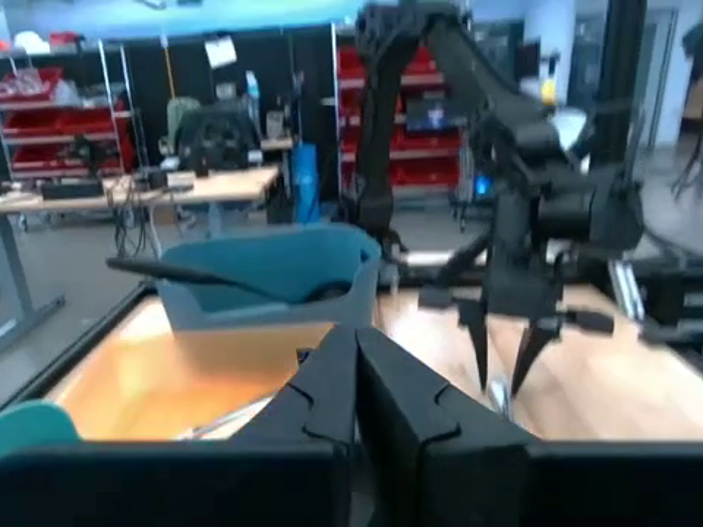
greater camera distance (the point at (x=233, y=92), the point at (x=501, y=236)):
point at (x=233, y=92)
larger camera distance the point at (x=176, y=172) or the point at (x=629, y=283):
point at (x=176, y=172)
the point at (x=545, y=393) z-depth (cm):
51.8
